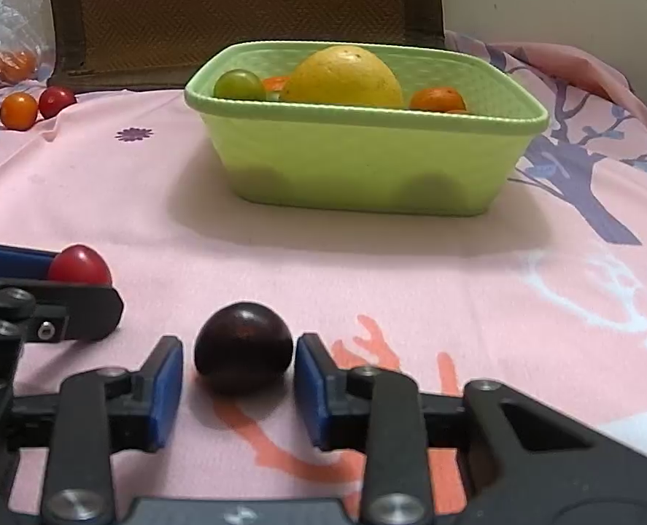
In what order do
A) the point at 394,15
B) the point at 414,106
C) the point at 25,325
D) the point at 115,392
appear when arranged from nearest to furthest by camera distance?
the point at 115,392 < the point at 25,325 < the point at 414,106 < the point at 394,15

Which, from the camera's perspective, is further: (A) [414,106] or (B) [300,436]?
(A) [414,106]

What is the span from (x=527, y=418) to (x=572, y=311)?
13.6cm

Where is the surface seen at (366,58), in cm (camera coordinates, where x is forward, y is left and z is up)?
(25.0, -2.3, 9.7)

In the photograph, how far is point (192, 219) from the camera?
0.805 feet

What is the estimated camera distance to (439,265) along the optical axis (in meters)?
0.225

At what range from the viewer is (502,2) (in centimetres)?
46.6

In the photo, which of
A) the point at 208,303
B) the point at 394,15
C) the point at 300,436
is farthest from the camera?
the point at 394,15

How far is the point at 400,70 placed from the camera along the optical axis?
1.212 feet

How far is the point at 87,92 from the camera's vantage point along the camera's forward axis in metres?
0.448

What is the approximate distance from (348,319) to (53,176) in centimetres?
19.3

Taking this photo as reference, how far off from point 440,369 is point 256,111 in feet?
0.415

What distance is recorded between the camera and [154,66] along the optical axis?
1.533 ft

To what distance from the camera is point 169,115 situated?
1.216 feet

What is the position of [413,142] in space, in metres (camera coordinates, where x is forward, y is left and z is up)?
(0.228, -0.040, 0.050)

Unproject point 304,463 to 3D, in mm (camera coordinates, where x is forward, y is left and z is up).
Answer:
(144, 4, -56)

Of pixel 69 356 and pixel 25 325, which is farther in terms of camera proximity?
pixel 69 356

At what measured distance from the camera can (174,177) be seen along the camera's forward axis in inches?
11.21

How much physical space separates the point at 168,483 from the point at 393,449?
8.6cm

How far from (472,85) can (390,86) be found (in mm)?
123

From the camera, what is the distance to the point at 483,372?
0.567 ft

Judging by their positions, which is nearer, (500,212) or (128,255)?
(128,255)

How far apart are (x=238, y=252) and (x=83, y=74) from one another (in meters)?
0.357
